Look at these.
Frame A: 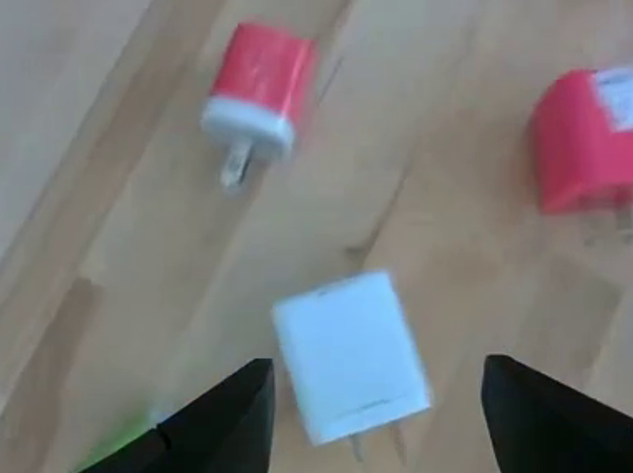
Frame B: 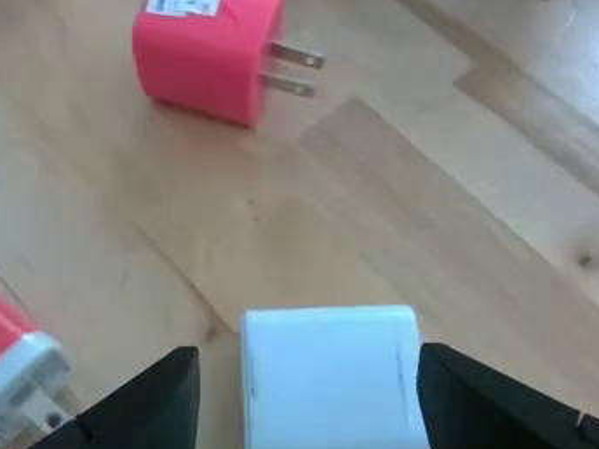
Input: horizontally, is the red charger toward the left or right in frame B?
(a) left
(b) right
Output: a
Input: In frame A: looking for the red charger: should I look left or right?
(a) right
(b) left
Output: a
